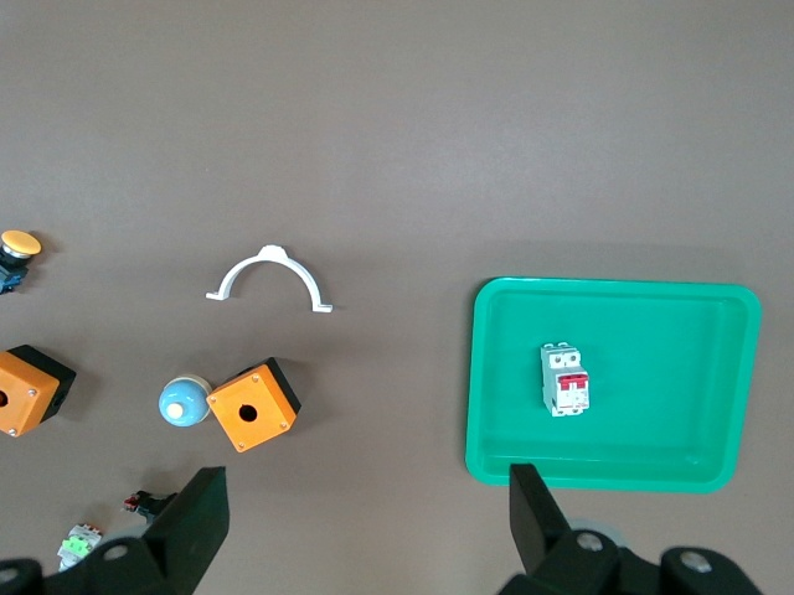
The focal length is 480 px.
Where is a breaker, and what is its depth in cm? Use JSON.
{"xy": [566, 381], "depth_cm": 53.3}
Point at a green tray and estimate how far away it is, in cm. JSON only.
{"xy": [668, 347], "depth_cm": 58.3}
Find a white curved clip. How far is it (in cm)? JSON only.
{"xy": [271, 253], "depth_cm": 56.4}
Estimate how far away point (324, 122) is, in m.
0.547
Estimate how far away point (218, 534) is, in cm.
14.4
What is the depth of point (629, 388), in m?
0.594
